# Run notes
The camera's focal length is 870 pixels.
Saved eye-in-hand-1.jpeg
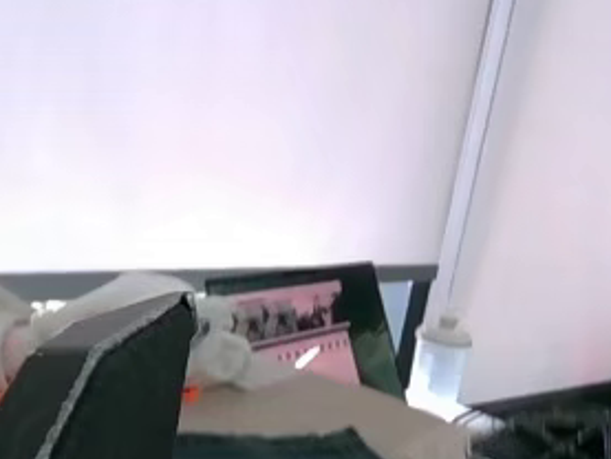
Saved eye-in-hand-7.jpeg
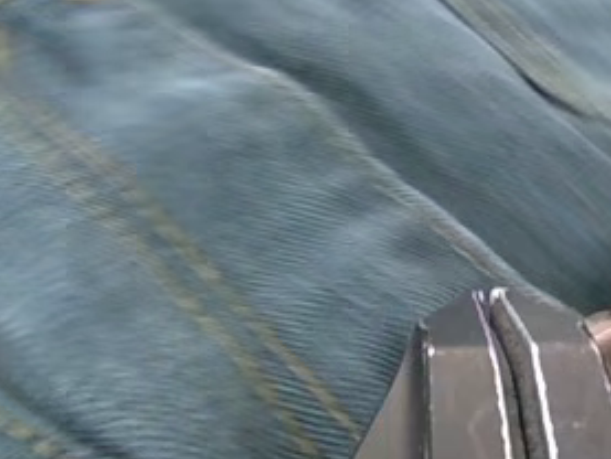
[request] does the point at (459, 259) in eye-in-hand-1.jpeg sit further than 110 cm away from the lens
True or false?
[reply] true
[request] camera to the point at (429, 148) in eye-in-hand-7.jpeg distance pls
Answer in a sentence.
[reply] The camera is 14.1 cm from the point at (429, 148) in eye-in-hand-7.jpeg.
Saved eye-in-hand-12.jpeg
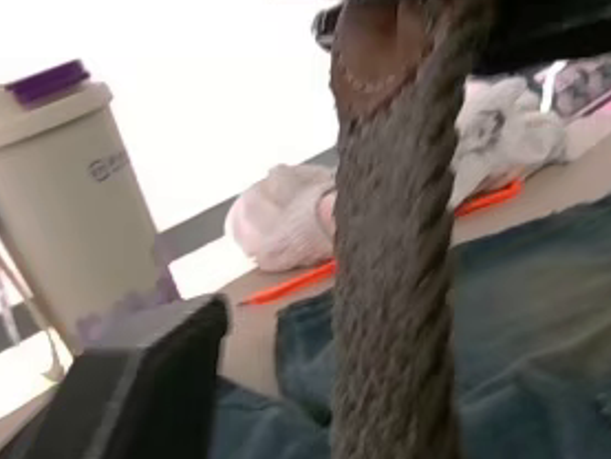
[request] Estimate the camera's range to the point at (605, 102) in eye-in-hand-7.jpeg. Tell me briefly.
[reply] About 16.1 cm from the camera.
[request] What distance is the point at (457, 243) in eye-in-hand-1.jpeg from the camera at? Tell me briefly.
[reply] Roughly 143.9 cm.
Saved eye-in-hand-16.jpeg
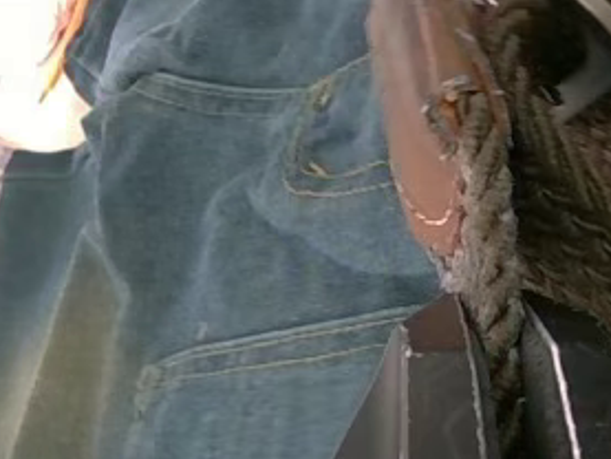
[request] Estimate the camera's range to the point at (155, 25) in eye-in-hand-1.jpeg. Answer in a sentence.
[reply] Its depth is about 97.8 cm.
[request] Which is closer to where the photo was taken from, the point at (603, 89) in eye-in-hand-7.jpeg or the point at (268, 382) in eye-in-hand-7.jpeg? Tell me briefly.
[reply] Closer: the point at (268, 382) in eye-in-hand-7.jpeg
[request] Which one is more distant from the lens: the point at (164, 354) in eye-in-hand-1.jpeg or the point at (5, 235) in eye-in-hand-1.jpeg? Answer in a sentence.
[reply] My answer is the point at (5, 235) in eye-in-hand-1.jpeg.
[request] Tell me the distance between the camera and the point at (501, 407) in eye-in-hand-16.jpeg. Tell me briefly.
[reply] 7.6 cm, roughly.
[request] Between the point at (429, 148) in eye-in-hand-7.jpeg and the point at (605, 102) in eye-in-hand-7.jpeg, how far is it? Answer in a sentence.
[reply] It's about 4.3 cm.
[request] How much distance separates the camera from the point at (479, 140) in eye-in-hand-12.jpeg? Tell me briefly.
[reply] Close to 61.4 cm.
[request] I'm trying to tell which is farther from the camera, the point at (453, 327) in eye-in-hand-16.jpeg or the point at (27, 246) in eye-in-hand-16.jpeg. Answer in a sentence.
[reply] The point at (27, 246) in eye-in-hand-16.jpeg is the farther one.
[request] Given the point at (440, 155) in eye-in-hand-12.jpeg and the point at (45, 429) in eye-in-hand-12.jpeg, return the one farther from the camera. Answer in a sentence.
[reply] It's the point at (440, 155) in eye-in-hand-12.jpeg.
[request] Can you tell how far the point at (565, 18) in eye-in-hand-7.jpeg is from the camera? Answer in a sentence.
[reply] The depth is 19.3 cm.
